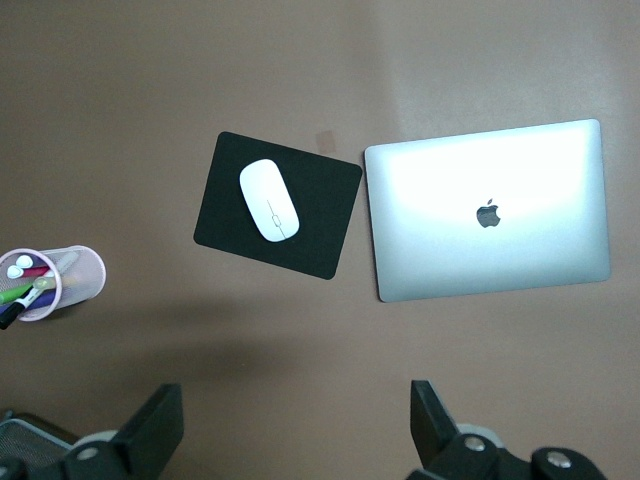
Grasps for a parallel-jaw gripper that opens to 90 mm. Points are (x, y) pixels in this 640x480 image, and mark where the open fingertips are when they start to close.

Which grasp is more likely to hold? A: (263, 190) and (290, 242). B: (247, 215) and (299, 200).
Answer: B

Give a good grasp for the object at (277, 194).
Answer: [[245, 211], [296, 190]]

